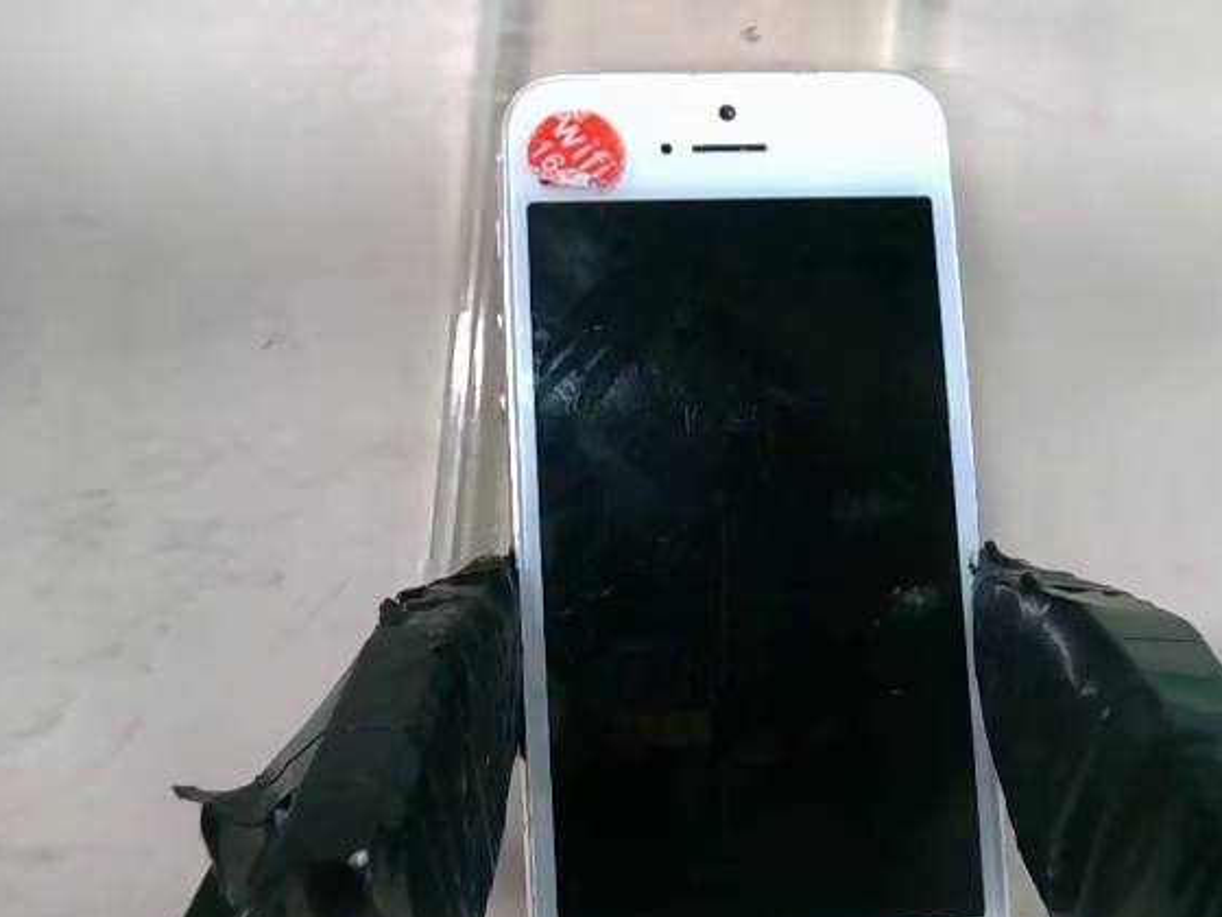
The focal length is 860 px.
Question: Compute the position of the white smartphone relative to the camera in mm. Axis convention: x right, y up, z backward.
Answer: [10, -5, -98]

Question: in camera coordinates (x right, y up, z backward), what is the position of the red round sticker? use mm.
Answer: [-11, 44, -101]

